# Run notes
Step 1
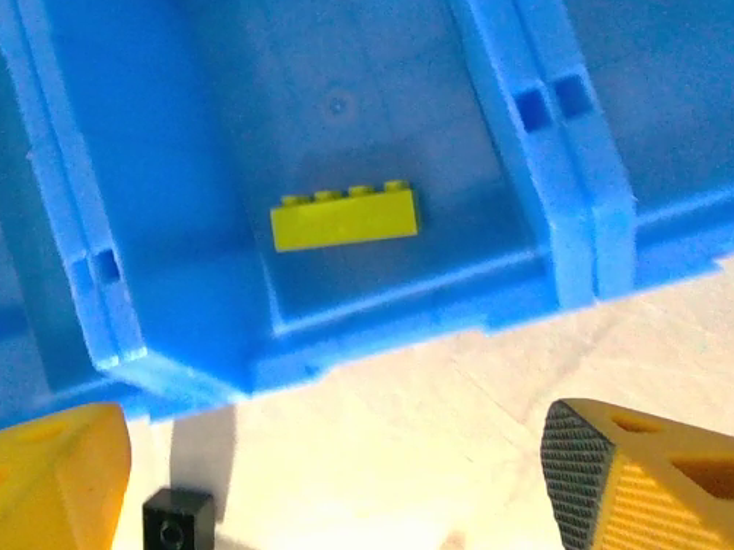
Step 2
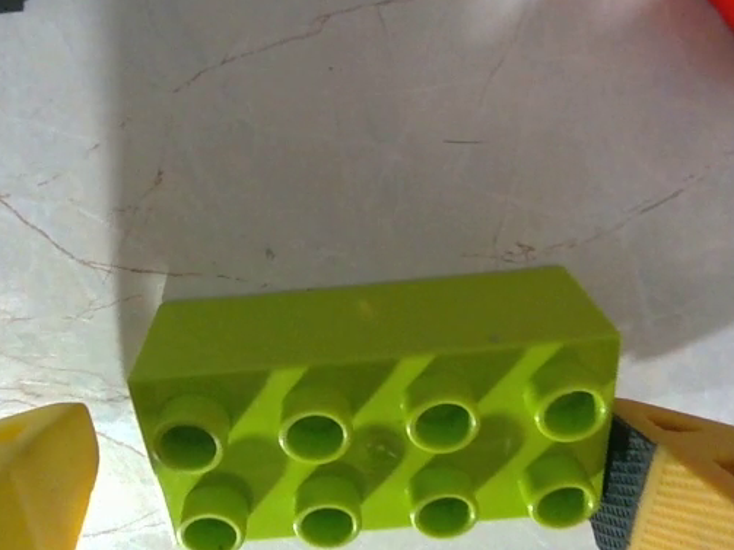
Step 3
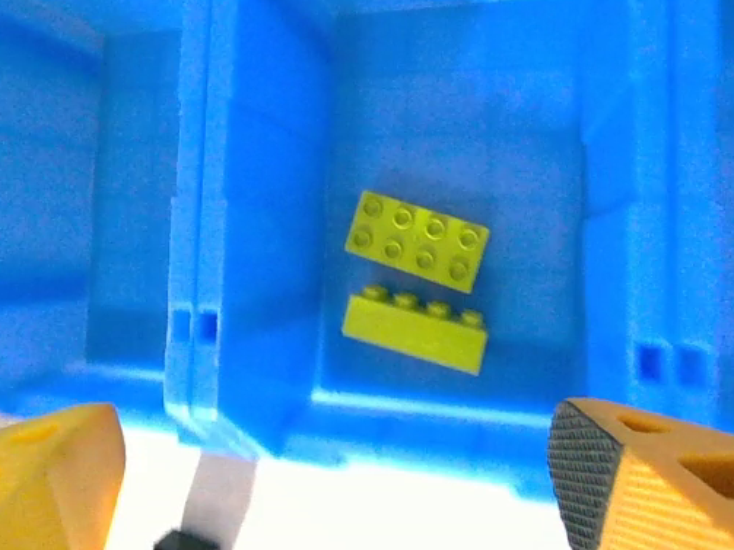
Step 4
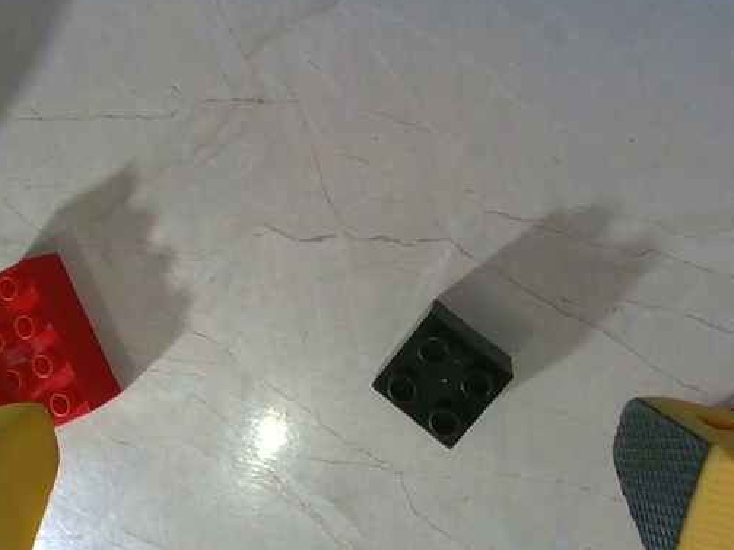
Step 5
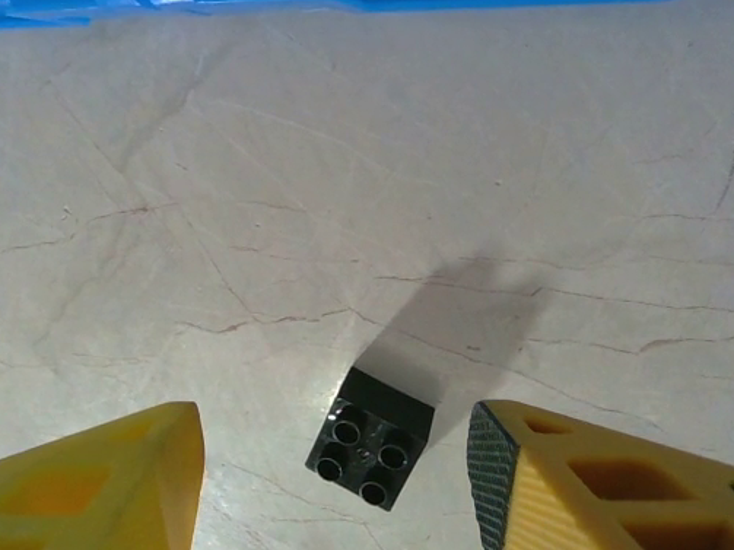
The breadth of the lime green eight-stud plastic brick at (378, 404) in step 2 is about 36 mm.
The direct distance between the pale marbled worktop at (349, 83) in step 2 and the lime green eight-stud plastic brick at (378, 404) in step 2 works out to 43 mm.
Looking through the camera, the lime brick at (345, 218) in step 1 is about 252 mm away.
